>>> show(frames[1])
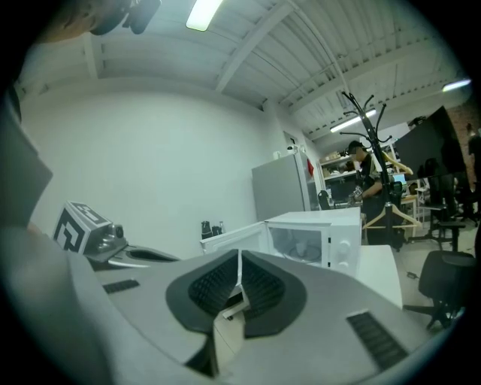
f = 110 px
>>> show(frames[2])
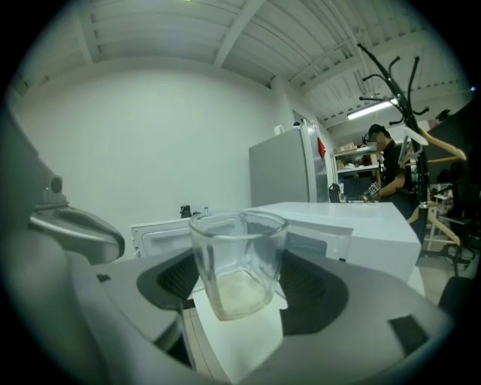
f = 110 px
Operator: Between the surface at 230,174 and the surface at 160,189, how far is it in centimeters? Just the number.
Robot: 58
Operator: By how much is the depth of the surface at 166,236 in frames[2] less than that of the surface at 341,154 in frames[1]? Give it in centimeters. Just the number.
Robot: 224
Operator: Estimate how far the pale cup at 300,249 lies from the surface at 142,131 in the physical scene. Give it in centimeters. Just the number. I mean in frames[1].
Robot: 148
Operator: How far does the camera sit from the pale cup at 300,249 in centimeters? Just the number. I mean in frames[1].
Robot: 51
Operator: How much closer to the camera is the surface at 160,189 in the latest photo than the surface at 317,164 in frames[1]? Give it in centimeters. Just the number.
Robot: 211
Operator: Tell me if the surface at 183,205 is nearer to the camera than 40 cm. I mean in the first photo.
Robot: no
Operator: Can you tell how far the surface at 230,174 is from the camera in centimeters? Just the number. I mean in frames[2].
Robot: 101
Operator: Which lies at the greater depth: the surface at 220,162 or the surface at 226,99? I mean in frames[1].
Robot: surface at 226,99
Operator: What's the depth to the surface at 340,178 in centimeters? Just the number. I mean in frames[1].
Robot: 252
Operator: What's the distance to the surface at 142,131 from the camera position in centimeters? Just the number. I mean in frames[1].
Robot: 75
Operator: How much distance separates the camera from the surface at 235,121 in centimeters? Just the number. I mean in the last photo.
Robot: 107
